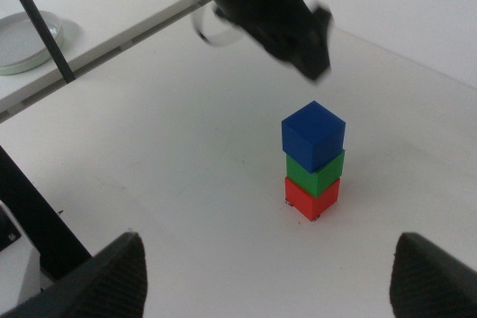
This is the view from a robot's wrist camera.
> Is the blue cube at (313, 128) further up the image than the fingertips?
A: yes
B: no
A
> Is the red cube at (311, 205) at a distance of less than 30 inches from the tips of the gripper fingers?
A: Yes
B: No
A
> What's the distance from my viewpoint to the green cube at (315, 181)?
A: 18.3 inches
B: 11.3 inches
A
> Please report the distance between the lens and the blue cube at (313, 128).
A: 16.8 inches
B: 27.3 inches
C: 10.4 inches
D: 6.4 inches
A
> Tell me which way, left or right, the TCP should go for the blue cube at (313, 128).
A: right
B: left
A
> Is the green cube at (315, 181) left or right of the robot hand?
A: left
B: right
B
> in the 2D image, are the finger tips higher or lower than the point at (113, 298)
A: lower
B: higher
B
